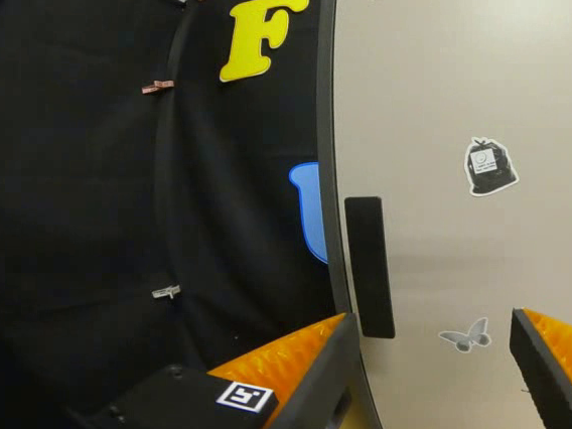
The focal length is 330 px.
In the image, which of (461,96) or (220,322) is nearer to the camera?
(461,96)

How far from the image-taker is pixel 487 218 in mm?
223

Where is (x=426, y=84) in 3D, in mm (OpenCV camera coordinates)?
(107, -123, 231)

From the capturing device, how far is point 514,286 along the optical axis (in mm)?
221

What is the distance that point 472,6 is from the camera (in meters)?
0.193

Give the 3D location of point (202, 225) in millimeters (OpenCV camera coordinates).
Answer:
(-249, 39, 954)

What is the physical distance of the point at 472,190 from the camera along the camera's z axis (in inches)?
8.89

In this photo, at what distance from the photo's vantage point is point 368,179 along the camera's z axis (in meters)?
0.275

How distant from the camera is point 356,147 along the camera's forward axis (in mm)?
276

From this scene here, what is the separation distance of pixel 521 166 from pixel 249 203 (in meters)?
0.730

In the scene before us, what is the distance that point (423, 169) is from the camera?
9.68 inches

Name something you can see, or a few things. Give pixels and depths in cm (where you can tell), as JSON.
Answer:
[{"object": "dark bag-shaped sticker", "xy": [490, 166], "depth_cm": 21.4}, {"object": "butterfly sticker", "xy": [467, 339]}, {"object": "dark vertical handle", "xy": [370, 267]}, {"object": "shoe cabinet door", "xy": [519, 198], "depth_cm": 20.6}]

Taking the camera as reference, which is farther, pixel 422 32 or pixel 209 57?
pixel 209 57

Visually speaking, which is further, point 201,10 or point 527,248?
point 201,10

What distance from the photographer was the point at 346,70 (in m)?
0.271

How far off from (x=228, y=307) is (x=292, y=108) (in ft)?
2.195

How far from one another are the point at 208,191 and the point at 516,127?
82.0 centimetres

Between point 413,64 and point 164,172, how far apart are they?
86.0 cm
